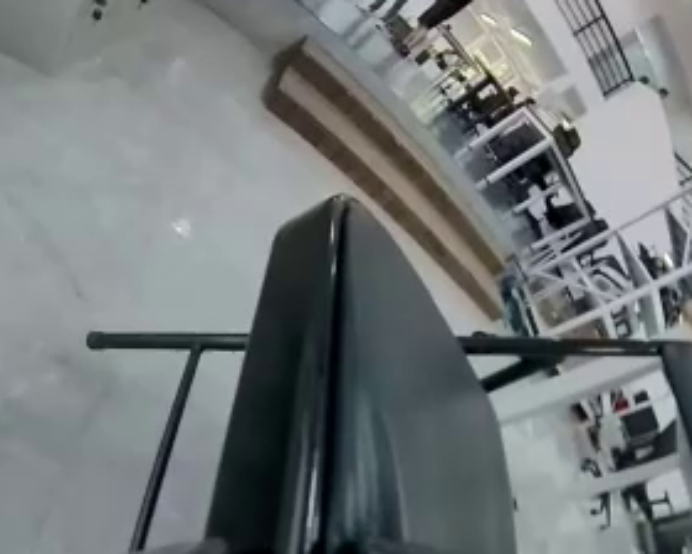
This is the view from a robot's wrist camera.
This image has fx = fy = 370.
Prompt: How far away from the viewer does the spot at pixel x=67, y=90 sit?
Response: Around 720 mm

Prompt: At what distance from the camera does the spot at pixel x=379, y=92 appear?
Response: Around 2012 mm

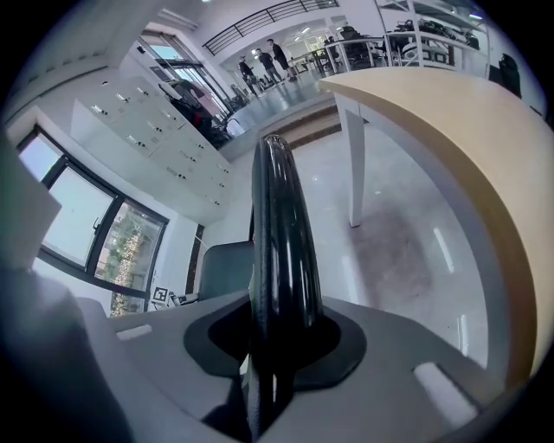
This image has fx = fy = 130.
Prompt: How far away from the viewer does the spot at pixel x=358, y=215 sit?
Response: Around 634 mm

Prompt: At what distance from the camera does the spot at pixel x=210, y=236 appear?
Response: Around 1430 mm

